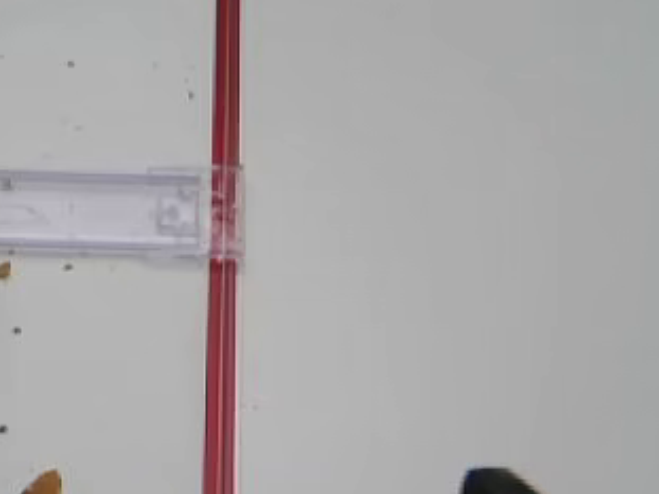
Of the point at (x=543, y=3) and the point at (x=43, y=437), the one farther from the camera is the point at (x=543, y=3).
